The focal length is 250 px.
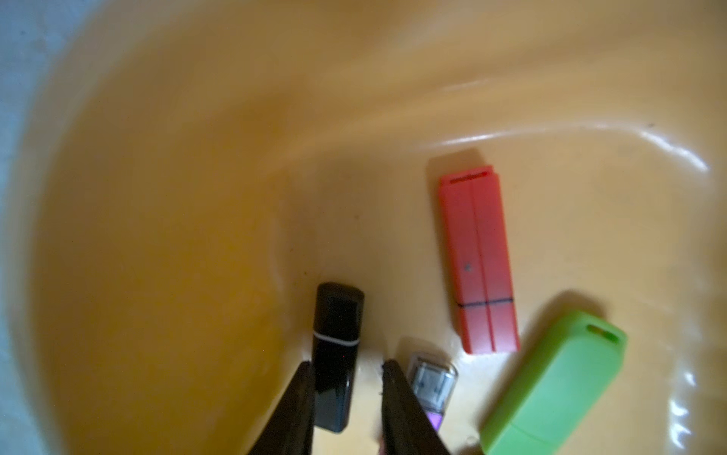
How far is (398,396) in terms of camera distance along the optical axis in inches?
3.01

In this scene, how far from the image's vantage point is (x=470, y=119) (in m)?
0.078

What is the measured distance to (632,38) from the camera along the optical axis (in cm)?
6.4

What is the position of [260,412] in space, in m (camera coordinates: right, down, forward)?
(-0.034, 0.061, 0.090)

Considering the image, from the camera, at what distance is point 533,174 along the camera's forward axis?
79 millimetres

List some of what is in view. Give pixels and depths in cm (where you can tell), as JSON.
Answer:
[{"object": "black flash drive", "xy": [337, 315], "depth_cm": 9.1}, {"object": "green drive", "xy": [559, 378], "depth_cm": 8.1}, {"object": "clear-capped purple drive", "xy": [432, 382]}, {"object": "red drive", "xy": [478, 256], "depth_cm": 8.0}]

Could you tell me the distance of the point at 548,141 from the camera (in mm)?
77

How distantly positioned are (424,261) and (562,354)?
0.161 feet

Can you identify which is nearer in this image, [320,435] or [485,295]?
[485,295]

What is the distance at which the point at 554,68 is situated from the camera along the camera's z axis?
70 mm

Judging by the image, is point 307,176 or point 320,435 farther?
point 320,435

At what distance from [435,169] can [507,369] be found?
73mm

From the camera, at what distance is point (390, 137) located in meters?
0.083

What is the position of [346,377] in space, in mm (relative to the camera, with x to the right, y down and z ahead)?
(-4, 52, 95)

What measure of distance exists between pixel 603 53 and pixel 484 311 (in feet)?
0.242

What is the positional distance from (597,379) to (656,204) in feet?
0.173

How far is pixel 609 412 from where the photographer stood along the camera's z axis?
91 mm
